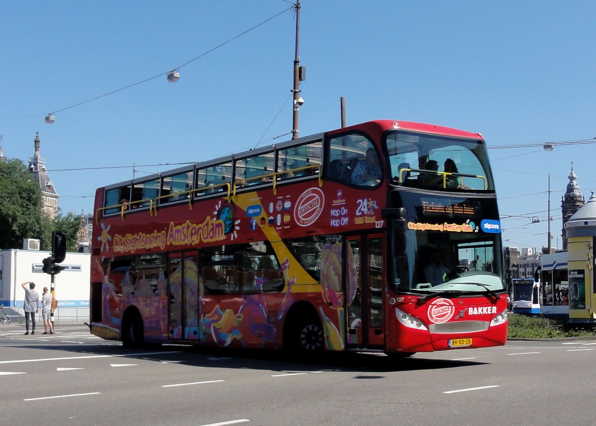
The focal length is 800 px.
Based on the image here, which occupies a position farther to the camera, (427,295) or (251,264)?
(251,264)

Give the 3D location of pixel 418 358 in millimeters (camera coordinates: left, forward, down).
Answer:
(-2489, 16406, 2995)

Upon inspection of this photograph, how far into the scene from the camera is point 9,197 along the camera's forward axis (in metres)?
77.3

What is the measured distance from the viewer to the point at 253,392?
411 inches

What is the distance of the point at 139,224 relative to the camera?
20.0 metres

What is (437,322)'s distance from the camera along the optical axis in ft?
43.1

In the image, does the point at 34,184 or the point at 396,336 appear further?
the point at 34,184

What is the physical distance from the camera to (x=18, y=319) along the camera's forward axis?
4072 centimetres

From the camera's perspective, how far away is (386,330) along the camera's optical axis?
42.7 feet

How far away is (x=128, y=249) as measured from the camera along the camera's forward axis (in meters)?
20.2

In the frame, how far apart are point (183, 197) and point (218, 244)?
2068 millimetres

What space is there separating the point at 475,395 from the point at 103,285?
13763 mm

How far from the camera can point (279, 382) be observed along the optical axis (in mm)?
11648

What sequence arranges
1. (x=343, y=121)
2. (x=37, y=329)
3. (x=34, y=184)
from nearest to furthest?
(x=343, y=121) < (x=37, y=329) < (x=34, y=184)

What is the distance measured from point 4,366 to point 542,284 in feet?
123

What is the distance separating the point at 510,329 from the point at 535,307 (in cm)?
4072

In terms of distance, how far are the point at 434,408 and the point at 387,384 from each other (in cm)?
245

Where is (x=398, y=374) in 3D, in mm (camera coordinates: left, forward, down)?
(-1575, 12484, 2528)

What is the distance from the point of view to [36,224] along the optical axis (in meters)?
77.2

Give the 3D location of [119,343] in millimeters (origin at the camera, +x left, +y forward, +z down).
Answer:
(5201, 23281, 3815)

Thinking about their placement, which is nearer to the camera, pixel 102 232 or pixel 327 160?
pixel 327 160

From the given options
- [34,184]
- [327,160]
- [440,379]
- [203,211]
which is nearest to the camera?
[440,379]

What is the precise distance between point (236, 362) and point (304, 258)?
2683 mm
